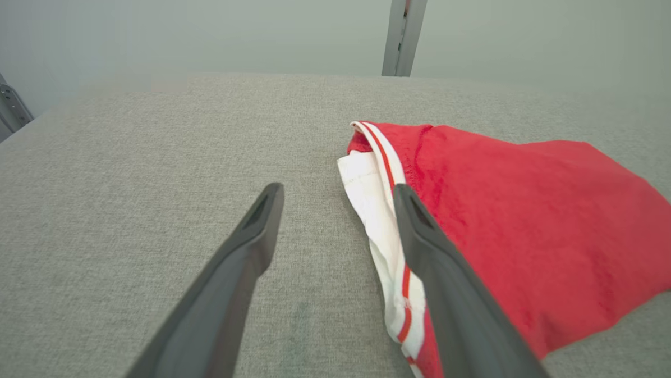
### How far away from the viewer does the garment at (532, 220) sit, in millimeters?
169 mm.

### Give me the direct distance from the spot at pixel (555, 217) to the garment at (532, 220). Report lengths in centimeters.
1.6 cm.

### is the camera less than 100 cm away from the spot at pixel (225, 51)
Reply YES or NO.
YES.

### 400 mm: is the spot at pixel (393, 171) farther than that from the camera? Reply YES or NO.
NO.

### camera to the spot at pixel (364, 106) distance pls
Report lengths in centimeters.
30.6 cm.

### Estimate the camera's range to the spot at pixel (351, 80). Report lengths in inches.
14.8 in.

